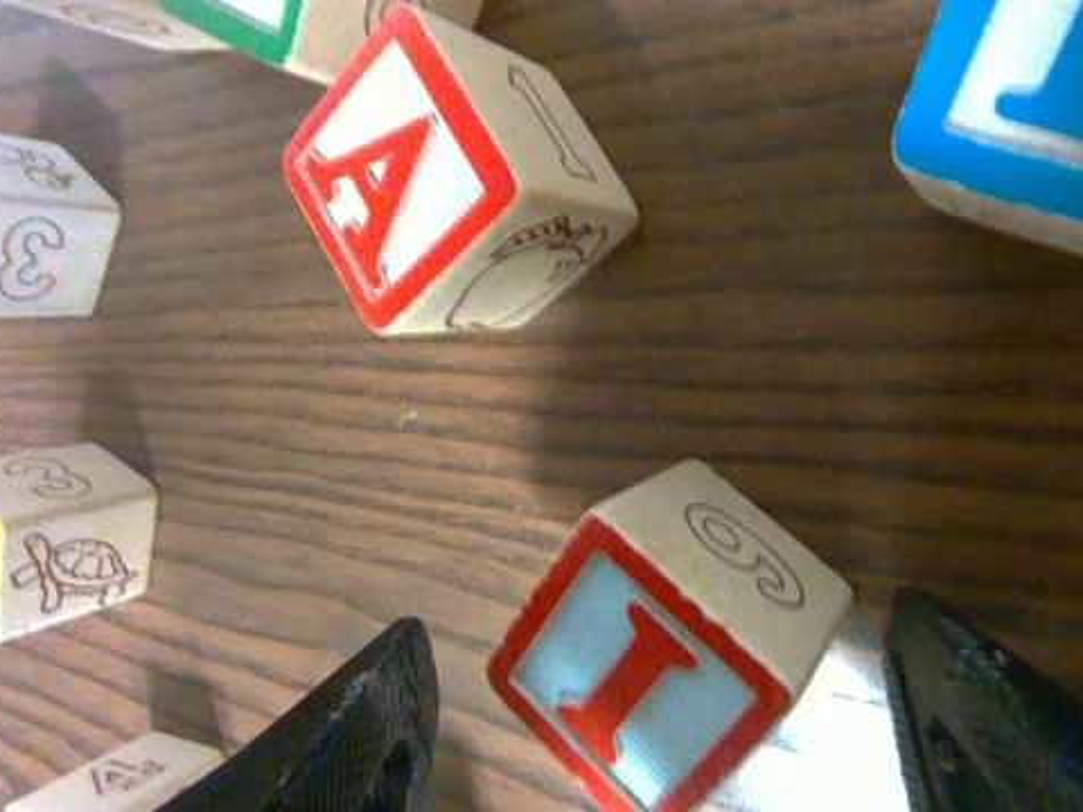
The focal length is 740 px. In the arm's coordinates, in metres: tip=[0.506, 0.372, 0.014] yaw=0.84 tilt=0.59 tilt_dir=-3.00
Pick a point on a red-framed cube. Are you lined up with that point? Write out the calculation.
Red-framed cube: pixel (463, 199)
Going straight down, the gripper lands at: (643, 671)
Error right in the picture ≈ -0.015 m
Error up in the picture ≈ 0.058 m
Picture right, in the arm's axes = (cos(yaw), sin(yaw)) = (cos(0.84), sin(0.84)) = (0.667, 0.745)
Picture up, in the arm's axes = (-sin(yaw), cos(yaw)) = (-0.745, 0.667)
Move = error right × picture right + error up × picture up = -0.015 × (0.667, 0.745) + 0.058 × (-0.745, 0.667) = (-0.053, 0.028) m
New position = tip + move = (0.506, 0.372) + (-0.053, 0.028) = (0.453, 0.400) m
Distance to move = √((-0.053)² + 0.028²) = 0.060 m
Lined up (within 0.02 m)? 0.060 ≥ 0.02, so no
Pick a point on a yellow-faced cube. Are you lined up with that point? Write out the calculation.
Yellow-faced cube: pixel (43, 515)
Going straight down, the gripper lands at: (643, 671)
Error right in the picture ≈ -0.136 m
Error up in the picture ≈ 0.007 m
Picture right, in the arm's axes = (cos(yaw), sin(yaw)) = (cos(0.84), sin(0.84)) = (0.667, 0.745)
Picture up, in the arm's axes = (-sin(yaw), cos(yaw)) = (-0.745, 0.667)
Move = error right × picture right + error up × picture up = -0.136 × (0.667, 0.745) + 0.007 × (-0.745, 0.667) = (-0.096, -0.097) m
New position = tip + move = (0.506, 0.372) + (-0.096, -0.097) = (0.410, 0.275) m
Distance to move = √((-0.096)² + (-0.097)²) = 0.136 m
Lined up (within 0.02 m)? 0.136 ≥ 0.02, so no
